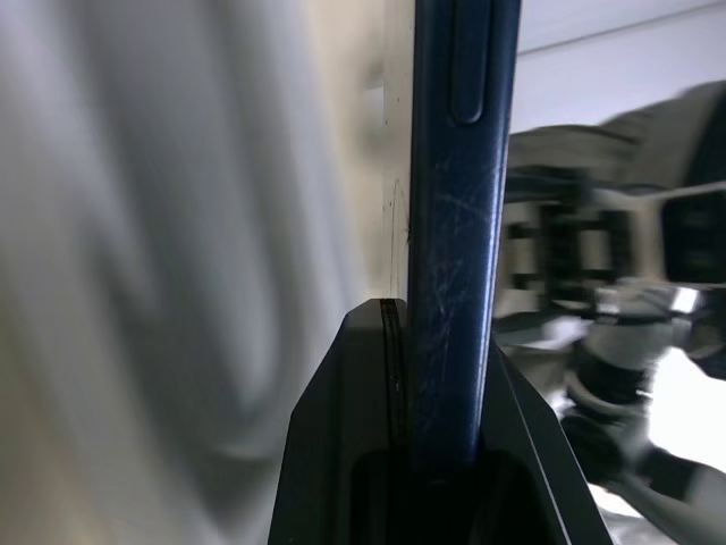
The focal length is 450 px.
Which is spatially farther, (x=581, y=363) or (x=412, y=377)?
(x=581, y=363)

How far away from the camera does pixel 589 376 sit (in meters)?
0.349

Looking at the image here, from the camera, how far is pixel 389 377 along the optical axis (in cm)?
7.0

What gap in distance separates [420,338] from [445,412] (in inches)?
0.41

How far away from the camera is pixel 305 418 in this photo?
0.212ft

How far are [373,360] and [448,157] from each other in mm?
34

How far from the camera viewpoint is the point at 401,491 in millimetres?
61

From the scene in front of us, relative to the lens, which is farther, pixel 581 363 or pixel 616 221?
pixel 581 363

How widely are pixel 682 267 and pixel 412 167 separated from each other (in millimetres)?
199

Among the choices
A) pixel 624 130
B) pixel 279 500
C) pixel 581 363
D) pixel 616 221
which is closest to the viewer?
pixel 279 500

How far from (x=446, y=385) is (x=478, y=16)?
1.85 inches

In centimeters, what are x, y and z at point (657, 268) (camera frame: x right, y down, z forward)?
(13.8, -0.3, 20.7)

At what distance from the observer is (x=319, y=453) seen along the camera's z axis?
0.059 metres

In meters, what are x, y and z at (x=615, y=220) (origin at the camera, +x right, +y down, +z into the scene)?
(0.121, -0.026, 0.213)

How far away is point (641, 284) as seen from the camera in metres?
0.211

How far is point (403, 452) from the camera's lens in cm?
6.0

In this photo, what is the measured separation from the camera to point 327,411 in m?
0.065

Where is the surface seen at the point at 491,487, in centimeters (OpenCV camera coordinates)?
(1.8, 2.9, 6.1)

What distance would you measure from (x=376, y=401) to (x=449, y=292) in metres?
0.020

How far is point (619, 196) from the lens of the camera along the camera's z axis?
0.702 feet

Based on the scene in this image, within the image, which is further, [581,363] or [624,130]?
[624,130]

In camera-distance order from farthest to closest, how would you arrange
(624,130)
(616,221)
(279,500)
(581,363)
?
(624,130), (581,363), (616,221), (279,500)

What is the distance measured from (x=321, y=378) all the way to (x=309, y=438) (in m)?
0.011
